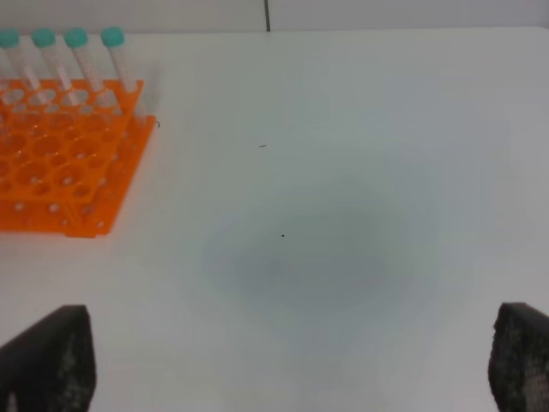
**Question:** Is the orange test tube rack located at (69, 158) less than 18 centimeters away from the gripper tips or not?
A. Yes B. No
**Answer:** B

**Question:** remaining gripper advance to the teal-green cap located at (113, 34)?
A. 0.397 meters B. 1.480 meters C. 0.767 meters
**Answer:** A

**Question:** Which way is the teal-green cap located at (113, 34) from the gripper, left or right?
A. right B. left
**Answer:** B

